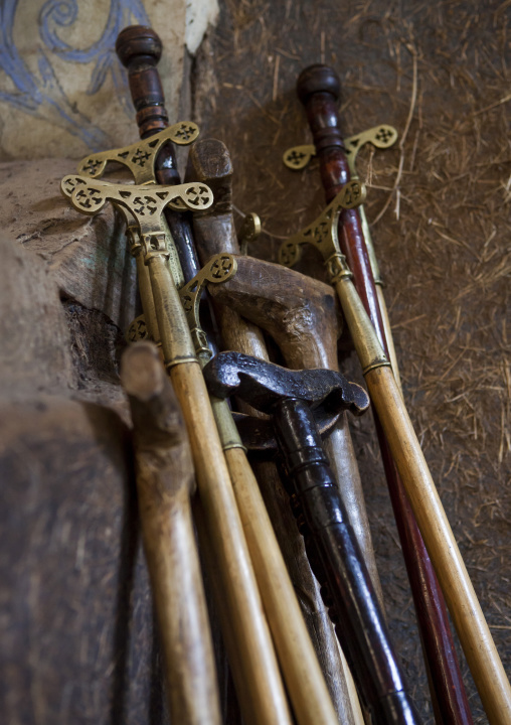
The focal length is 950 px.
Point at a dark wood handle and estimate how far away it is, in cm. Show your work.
Location: (152, 122)
Opposite edges: (132, 25), (206, 325)
Span in the image = sqrt((206 - 132)^2 + (325 - 25)^2) = 309 px
Real span: about 29.8 cm
Depth = focal length * real span / span in the image = 950 * 29.8 / 309 = 91.6 cm
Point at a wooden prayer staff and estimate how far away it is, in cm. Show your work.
Location: (295, 348)
Opposite edges: (222, 143), (347, 723)
Span in the image = sqrt((347 - 222)^2 + (723 - 143)^2) = 593 px
Real span: about 52.7 cm
Depth = focal length * real span / span in the image = 950 * 52.7 / 593 = 84.4 cm
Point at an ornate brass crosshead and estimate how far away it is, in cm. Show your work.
Location: (140, 153)
Opposite edges: (79, 173), (198, 131)
Span in the image = sqrt((198 - 79)^2 + (173 - 131)^2) = 126 px
Real span: about 11.8 cm
Depth = focal length * real span / span in the image = 950 * 11.8 / 126 = 89.0 cm
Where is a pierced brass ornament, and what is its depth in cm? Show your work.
Location: (149, 248)
Opposite edges: (125, 185), (193, 360)
Span in the image = sqrt((193 - 125)^2 + (360 - 185)^2) = 188 px
Real span: about 15.9 cm
Depth = focal length * real span / span in the image = 950 * 15.9 / 188 = 80.3 cm
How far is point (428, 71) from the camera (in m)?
1.026
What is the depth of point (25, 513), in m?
0.584
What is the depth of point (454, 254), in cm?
96.4
